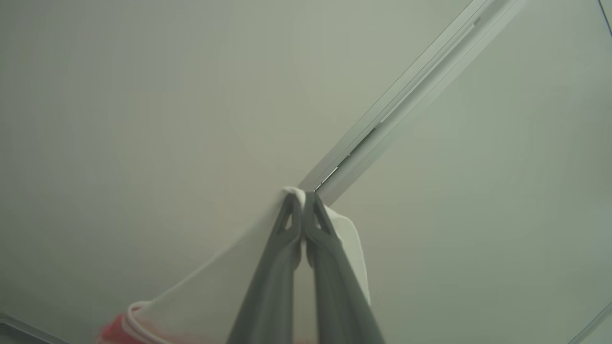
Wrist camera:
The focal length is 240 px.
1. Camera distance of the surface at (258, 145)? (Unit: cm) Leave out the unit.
31.6
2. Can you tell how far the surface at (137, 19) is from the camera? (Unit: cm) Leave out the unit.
24.5
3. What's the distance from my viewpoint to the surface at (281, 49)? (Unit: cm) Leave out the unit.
28.8
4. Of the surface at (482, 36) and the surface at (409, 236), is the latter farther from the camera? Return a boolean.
True
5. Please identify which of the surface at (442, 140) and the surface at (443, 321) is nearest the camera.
surface at (442, 140)
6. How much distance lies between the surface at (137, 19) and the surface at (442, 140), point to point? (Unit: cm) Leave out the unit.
44.1
